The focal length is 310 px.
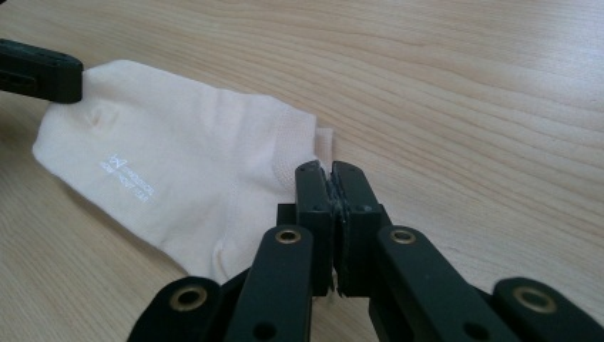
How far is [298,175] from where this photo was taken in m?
0.091

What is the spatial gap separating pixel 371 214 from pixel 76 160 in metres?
0.169

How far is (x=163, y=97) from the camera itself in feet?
0.560

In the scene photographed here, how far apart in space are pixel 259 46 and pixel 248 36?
0.018 metres

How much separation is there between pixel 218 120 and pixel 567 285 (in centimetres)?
15.3

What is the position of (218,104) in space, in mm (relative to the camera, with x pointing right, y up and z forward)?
(-41, 33, 154)

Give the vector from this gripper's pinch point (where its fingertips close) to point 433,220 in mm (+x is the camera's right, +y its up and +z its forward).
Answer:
(47, -14, 18)

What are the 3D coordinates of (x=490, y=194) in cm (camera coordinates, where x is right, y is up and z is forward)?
(8.1, -1.0, 13.1)

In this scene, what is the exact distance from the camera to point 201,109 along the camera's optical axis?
0.519ft

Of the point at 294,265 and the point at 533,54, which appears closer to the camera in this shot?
the point at 294,265

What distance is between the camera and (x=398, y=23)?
0.662 feet

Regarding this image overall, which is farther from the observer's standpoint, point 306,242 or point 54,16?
point 54,16

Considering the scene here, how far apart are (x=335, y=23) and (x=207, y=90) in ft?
0.356

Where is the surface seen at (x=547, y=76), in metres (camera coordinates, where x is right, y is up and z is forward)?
(0.126, 0.048, 0.157)

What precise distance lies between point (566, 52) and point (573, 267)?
118mm

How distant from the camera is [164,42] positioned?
24.8cm

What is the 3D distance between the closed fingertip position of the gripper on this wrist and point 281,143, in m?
0.026

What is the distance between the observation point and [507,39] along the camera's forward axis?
176 mm

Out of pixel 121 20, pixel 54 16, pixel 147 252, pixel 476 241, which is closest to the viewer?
pixel 476 241

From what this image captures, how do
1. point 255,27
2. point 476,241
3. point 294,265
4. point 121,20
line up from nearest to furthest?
point 294,265 → point 476,241 → point 255,27 → point 121,20

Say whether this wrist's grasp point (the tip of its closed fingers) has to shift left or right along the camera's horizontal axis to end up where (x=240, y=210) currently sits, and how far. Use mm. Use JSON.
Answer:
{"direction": "left", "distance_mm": 31}

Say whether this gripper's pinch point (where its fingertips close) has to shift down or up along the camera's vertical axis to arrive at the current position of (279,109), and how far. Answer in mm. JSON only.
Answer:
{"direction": "up", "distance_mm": 34}

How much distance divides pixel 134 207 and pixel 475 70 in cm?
18.4

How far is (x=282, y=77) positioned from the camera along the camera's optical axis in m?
0.197

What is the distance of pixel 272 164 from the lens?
11.5cm

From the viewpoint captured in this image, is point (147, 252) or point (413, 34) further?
point (413, 34)

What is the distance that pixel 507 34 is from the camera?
17.7 cm
